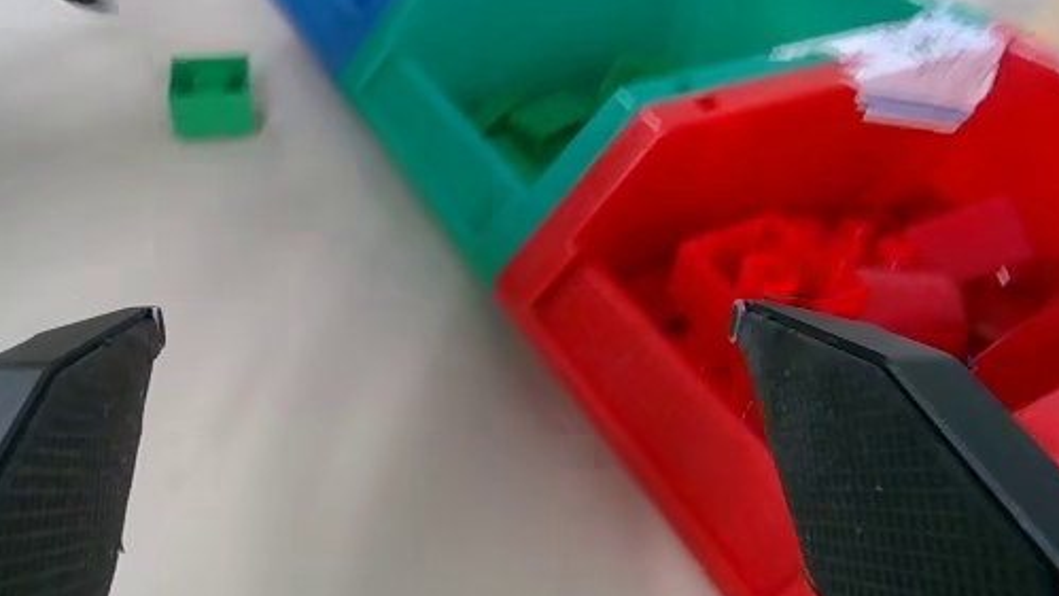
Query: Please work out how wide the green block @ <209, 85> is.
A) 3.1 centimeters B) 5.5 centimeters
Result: A) 3.1 centimeters
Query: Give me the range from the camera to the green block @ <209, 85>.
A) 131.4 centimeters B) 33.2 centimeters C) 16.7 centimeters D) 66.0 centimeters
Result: B) 33.2 centimeters
